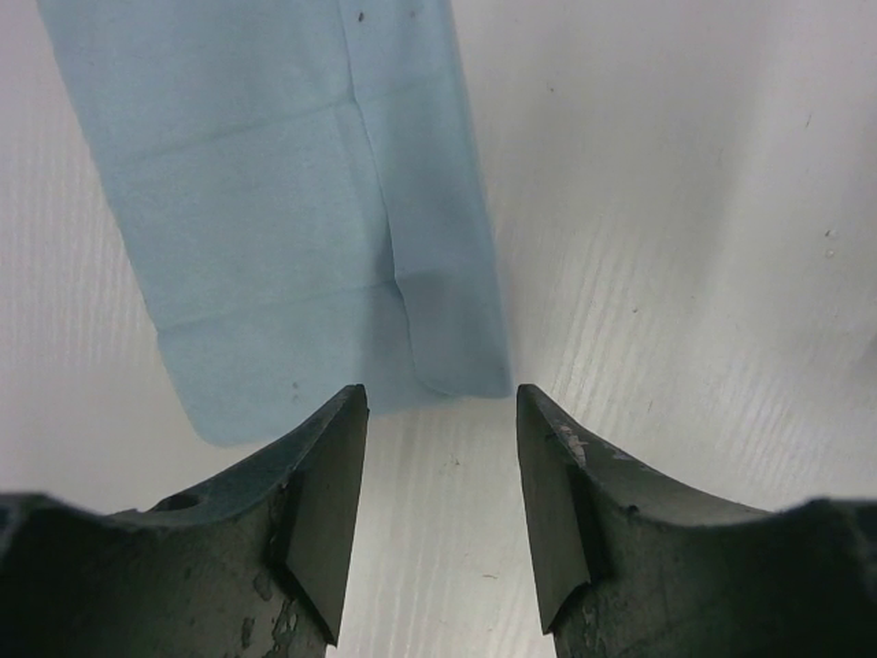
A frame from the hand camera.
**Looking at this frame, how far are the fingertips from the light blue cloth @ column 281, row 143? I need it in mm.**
82

